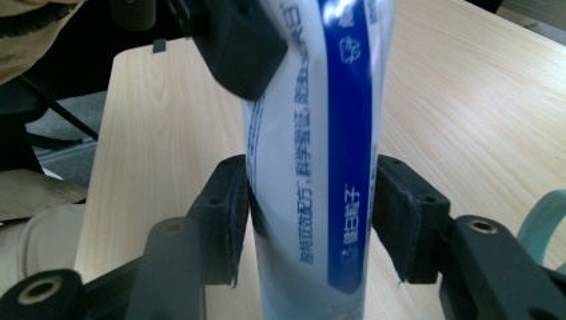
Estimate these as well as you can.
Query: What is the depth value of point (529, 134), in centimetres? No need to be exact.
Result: approximately 28 centimetres
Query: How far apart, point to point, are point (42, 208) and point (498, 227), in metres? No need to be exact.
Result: approximately 0.46 metres
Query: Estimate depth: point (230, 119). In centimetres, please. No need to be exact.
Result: approximately 34 centimetres
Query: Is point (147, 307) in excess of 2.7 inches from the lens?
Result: no
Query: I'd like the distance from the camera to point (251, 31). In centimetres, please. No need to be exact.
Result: approximately 6 centimetres
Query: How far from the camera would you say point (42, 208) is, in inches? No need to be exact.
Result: approximately 14 inches
